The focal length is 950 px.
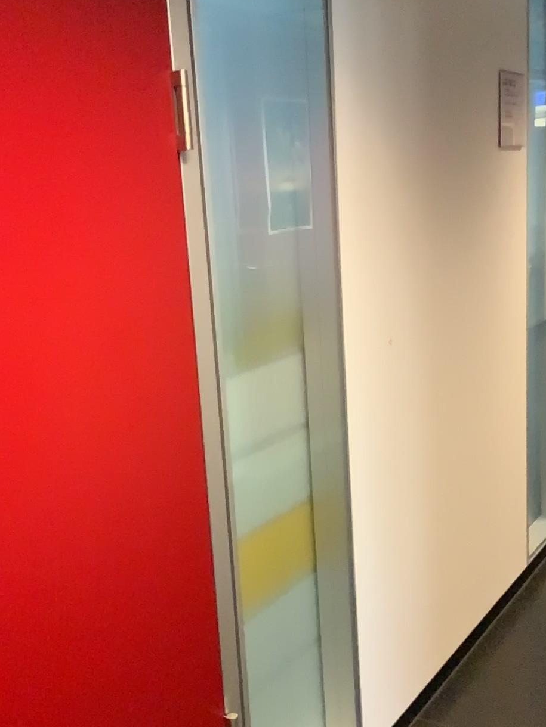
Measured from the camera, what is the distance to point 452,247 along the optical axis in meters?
2.56

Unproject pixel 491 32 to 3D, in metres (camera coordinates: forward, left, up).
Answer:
(2.72, -0.62, 0.94)

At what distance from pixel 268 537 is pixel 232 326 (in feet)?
1.63

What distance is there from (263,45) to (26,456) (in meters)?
1.02

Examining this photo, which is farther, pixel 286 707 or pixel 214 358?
pixel 286 707

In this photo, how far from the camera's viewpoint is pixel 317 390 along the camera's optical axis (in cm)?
212

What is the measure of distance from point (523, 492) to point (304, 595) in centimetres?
131

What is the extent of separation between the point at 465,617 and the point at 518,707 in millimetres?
355

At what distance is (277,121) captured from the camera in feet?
6.42

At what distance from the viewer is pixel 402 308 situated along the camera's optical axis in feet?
7.46

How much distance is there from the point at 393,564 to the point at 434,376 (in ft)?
1.67

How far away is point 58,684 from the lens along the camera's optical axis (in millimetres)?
1372

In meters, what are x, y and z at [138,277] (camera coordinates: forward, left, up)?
(1.48, 0.21, 0.13)

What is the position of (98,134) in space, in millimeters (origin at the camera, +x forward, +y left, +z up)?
(1392, 253, 331)

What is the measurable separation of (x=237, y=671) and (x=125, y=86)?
1.06m

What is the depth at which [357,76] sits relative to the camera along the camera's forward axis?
2.05 m

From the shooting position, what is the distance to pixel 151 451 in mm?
1534

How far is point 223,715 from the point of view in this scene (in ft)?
5.74

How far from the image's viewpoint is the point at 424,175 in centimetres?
236
